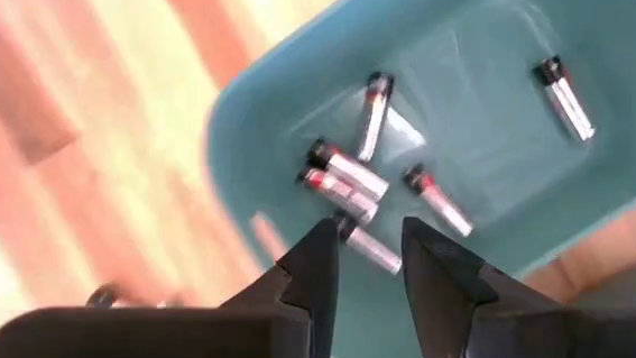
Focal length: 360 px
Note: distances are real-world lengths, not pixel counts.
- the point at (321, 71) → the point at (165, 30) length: 10.7 cm
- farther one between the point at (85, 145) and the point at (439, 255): the point at (85, 145)
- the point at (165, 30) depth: 22.2 cm
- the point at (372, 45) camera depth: 19.2 cm
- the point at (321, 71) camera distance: 18.5 cm
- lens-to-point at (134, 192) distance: 22.9 cm
